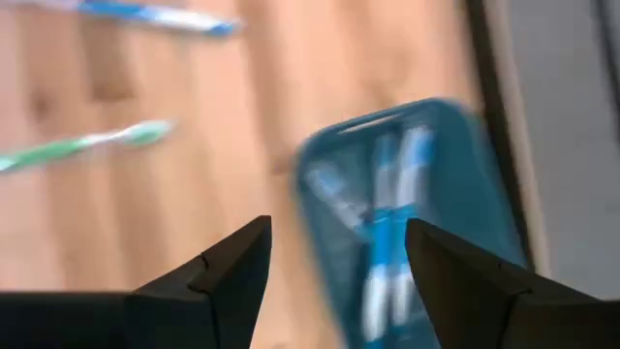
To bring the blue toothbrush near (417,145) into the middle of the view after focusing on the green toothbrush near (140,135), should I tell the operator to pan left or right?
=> right
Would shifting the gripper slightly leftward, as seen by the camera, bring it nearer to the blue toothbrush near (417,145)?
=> no
